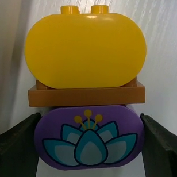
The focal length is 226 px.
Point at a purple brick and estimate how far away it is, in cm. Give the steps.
Position in the image: (88, 144)
Edges: (34, 140), (143, 134)
Apparent size = sqrt((143 - 34)^2 + (140 - 134)^2) = 109 px
Real size ≈ 6.1 cm
Depth = focal length * real size / apparent size = 226 * 6.1 / 109 = 12.6 cm
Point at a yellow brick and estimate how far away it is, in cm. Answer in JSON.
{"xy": [86, 46], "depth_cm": 11.5}
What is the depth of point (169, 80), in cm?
15.2
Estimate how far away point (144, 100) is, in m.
0.13
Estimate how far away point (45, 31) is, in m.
0.11
